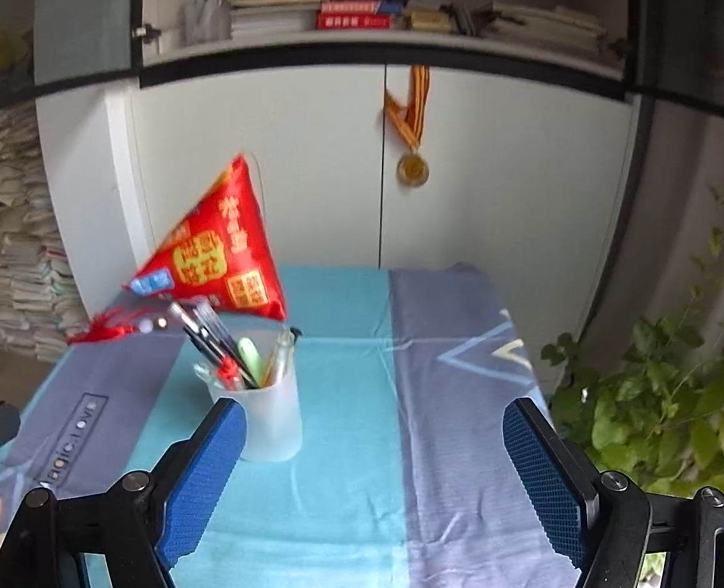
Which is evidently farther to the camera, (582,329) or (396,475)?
(582,329)

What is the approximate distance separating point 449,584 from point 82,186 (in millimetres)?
911

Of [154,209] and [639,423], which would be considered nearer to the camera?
[639,423]

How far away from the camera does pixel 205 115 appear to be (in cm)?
64.0

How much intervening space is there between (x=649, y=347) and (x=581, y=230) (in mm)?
390

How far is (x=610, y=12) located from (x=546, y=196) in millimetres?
482

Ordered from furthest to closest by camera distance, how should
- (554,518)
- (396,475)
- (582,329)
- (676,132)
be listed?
1. (582,329)
2. (676,132)
3. (396,475)
4. (554,518)

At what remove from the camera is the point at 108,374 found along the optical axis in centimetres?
37.3

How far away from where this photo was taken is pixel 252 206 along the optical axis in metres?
0.453

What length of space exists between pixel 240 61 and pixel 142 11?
266 mm

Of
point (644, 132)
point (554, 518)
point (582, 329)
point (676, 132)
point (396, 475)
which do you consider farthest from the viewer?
point (582, 329)

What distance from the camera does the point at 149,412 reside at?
13.29 inches

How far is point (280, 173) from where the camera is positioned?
705 millimetres

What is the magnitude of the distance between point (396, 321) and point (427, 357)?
7.4 centimetres

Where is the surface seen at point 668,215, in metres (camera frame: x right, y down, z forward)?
(0.630, -0.165, 0.600)

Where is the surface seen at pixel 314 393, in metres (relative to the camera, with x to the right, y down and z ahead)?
(-0.048, 0.099, 0.372)

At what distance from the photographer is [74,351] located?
40.0 centimetres

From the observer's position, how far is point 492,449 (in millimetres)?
310

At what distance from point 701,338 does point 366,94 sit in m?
0.687

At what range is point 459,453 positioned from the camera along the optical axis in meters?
0.309

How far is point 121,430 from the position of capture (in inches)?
12.29

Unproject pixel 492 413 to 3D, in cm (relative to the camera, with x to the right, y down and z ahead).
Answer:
(12.5, 11.6, 34.6)
